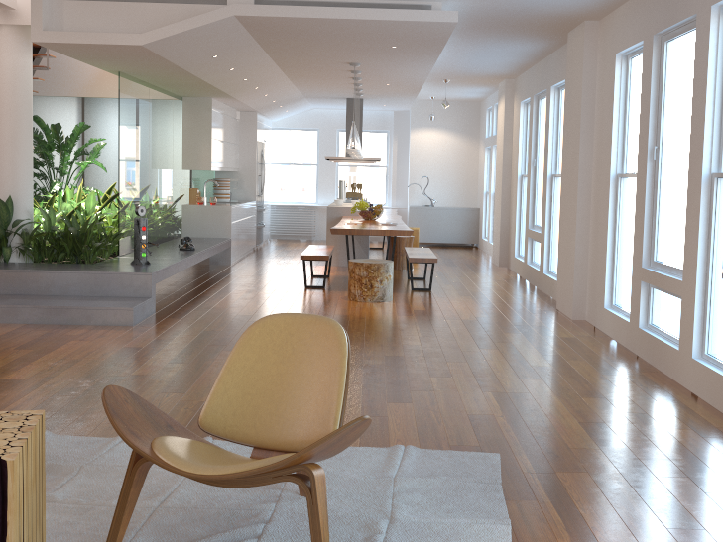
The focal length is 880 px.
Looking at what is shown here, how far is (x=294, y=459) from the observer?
262 centimetres

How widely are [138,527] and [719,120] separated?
3.99 meters

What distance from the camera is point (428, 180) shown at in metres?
16.2

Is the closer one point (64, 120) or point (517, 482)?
point (517, 482)

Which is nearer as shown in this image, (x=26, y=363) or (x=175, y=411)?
(x=175, y=411)

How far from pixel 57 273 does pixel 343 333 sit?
5.23 meters

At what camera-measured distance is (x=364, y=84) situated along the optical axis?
39.7 ft

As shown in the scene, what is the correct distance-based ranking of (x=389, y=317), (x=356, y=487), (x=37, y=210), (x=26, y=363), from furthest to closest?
1. (x=37, y=210)
2. (x=389, y=317)
3. (x=26, y=363)
4. (x=356, y=487)

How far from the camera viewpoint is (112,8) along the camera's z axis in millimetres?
7178

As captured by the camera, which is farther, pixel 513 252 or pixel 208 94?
pixel 513 252

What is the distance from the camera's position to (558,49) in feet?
30.9

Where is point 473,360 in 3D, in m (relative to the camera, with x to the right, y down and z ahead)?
(0.79, 0.63, 6.16)

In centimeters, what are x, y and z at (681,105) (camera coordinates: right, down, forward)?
(215, -111, 581)

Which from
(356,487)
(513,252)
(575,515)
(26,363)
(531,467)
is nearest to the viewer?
(575,515)

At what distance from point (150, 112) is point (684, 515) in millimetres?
8294

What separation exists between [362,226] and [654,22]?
4.40 meters

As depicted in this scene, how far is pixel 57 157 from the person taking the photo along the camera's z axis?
12664 mm

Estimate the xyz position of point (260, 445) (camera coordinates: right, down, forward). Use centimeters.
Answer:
(-36, 63, 319)

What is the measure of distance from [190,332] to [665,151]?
384 centimetres

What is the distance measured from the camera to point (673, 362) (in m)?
5.67

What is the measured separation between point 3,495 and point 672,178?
16.1 ft

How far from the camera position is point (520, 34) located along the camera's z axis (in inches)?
338

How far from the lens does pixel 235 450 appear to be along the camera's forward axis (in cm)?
406
